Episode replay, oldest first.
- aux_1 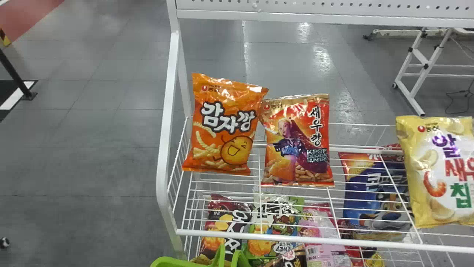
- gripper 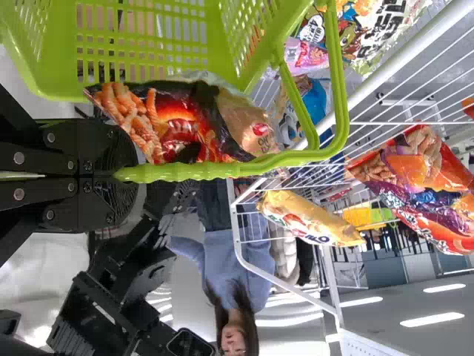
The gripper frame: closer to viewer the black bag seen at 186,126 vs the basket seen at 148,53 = The black bag.
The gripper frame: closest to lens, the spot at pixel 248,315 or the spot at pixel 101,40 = The spot at pixel 101,40.
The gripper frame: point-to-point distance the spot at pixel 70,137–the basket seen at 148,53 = 24.8 cm.
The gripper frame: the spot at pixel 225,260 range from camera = 135.5 cm.
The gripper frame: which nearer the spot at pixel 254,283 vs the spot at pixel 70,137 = The spot at pixel 70,137.
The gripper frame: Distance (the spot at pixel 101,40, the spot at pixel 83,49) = 2.3 cm.
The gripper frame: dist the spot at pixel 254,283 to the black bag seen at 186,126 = 122.1 cm.
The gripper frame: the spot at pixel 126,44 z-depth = 33.7 cm.
